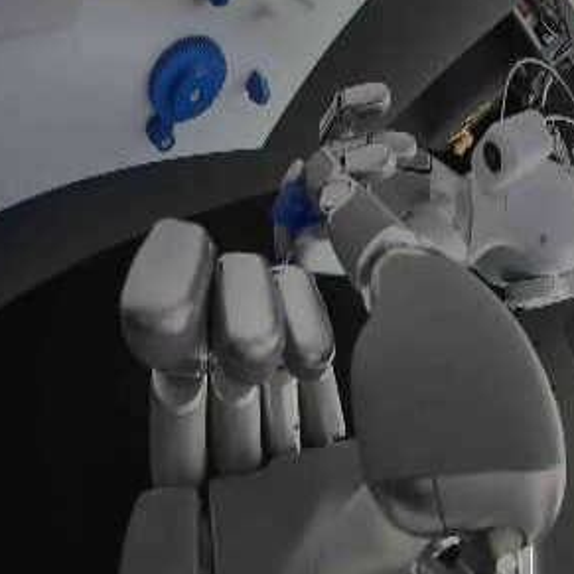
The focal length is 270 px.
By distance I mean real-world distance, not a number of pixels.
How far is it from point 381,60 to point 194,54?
0.956 ft

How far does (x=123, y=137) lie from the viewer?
0.592ft

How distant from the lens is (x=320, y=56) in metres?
0.243

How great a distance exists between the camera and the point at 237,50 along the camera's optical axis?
183 millimetres

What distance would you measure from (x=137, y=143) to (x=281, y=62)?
142 millimetres

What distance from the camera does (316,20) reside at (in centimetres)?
19.6

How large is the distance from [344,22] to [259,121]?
4.99 inches

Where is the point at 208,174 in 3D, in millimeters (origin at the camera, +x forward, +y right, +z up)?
(316, -100, 109)

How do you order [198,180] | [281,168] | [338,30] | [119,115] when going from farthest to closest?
[281,168]
[198,180]
[338,30]
[119,115]

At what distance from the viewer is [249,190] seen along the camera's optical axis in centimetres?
43.4

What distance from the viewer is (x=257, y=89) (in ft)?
0.708

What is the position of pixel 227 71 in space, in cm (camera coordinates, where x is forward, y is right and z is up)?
(19.7, -5.5, 14.3)

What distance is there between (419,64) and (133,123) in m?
0.468

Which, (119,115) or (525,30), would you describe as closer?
(119,115)

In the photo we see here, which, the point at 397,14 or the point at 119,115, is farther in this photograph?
the point at 397,14

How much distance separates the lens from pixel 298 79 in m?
0.261

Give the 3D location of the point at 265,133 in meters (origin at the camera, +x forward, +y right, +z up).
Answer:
(0.315, -0.031, 0.153)

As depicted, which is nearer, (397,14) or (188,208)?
(397,14)

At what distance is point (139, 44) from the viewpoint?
0.130m

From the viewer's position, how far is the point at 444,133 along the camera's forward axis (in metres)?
1.099

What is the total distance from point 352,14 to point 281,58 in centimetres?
8.1

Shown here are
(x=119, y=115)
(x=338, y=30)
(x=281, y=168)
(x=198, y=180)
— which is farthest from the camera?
(x=281, y=168)

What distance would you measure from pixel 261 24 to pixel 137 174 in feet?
0.500
